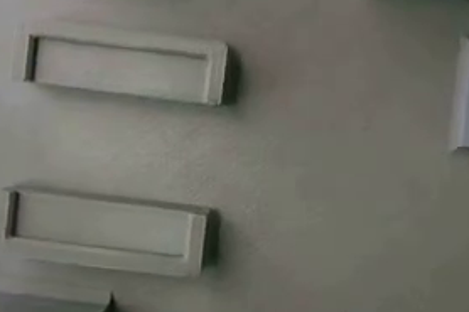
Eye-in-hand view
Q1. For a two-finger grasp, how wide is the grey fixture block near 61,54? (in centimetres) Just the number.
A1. 1.7

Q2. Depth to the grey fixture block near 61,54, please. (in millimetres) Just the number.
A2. 183

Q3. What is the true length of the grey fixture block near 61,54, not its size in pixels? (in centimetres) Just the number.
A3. 5.6

